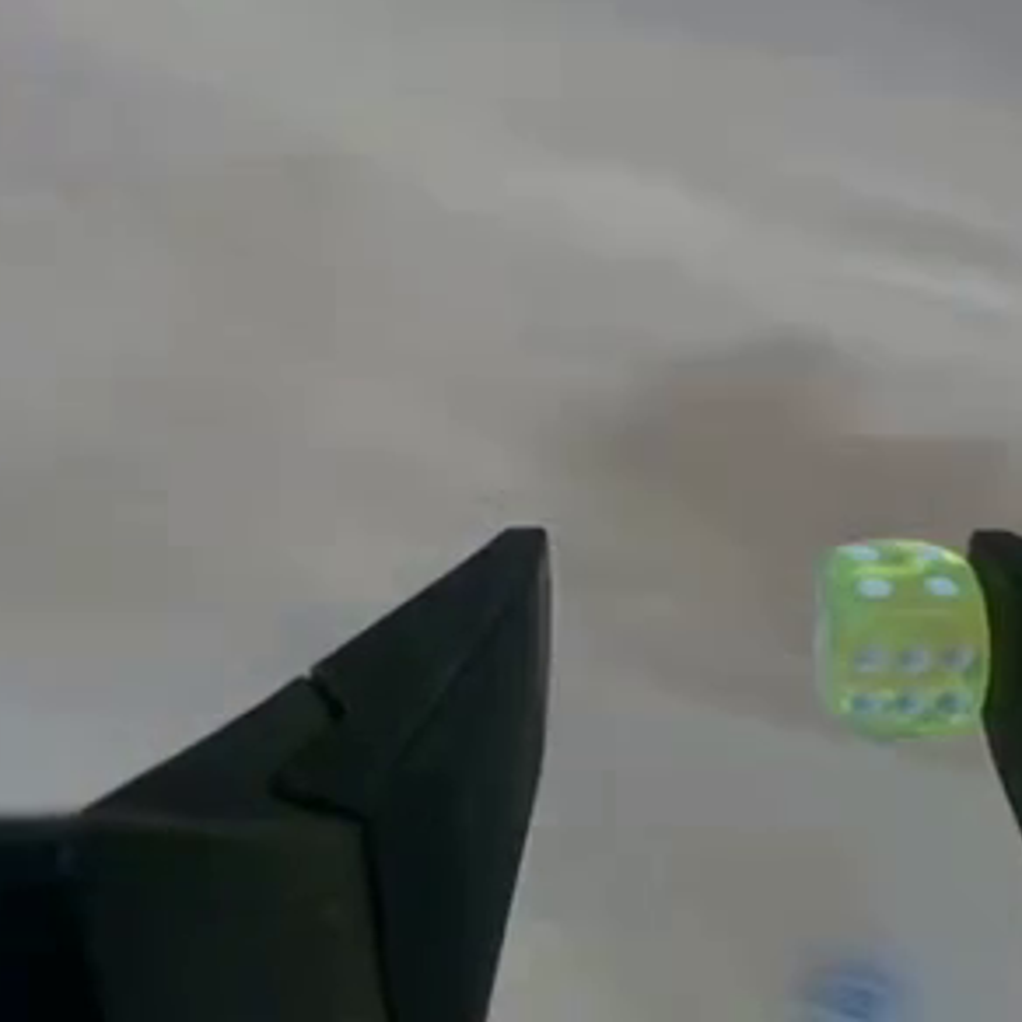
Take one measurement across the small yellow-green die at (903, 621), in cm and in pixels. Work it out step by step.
Real size ≈ 1.9 cm
Endpoints: (903, 540), (903, 740)
Apparent size = 740 − 540 = 200 px
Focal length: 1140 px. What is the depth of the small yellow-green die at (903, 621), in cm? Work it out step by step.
Distance from the camera = focal length × real size ÷ apparent size = 1140 × 1.9 ÷ 200 = 10.8 cm
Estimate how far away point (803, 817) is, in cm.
24.3
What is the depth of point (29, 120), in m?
0.250
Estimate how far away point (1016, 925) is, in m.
0.241
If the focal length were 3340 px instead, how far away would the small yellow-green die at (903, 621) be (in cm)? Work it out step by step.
Distance from the camera = focal length × real size ÷ apparent size = 3340 × 1.9 ÷ 200 = 31.7 cm
